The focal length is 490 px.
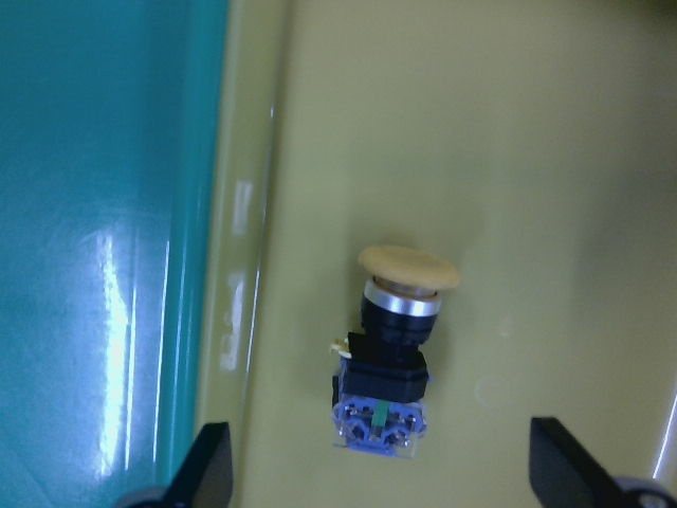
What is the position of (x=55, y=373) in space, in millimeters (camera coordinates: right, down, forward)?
(-120, 50, 207)

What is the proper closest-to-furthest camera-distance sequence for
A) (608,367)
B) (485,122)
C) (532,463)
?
(532,463), (485,122), (608,367)

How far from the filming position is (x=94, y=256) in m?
0.198

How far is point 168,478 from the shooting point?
18.7cm

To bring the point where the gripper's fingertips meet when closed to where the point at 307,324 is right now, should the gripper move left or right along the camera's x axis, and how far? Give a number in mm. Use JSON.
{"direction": "left", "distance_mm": 26}

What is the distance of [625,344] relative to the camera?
0.213m

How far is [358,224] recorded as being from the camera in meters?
0.200

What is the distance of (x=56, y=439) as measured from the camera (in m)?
0.212

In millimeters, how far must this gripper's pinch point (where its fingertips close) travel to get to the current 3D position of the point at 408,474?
79

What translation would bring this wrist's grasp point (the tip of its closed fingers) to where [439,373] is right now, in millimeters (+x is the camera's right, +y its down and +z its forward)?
(31, -6, 54)

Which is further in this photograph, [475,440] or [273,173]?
[475,440]

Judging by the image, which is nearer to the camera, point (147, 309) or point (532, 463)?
point (532, 463)

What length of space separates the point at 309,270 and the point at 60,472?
142mm

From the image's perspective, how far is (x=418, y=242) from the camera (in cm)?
20.2

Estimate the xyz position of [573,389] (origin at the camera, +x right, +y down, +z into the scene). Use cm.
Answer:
(10.3, 6.0, 21.7)

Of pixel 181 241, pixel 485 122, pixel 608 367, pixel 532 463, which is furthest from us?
pixel 608 367

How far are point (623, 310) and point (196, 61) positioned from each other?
0.642 ft

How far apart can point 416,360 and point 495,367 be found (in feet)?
0.158

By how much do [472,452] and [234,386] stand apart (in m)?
0.111

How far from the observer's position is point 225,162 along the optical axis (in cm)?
16.8

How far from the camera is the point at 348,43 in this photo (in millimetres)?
187

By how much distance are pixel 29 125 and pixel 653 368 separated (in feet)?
0.911

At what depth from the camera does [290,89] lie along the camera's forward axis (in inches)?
7.44

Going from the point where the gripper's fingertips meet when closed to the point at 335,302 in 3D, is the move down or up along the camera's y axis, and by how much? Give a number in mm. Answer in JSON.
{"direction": "up", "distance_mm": 38}

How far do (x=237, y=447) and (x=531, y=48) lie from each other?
0.669 feet

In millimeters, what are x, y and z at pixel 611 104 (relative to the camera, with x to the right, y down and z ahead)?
(107, -59, 194)

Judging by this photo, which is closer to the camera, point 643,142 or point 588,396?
point 643,142
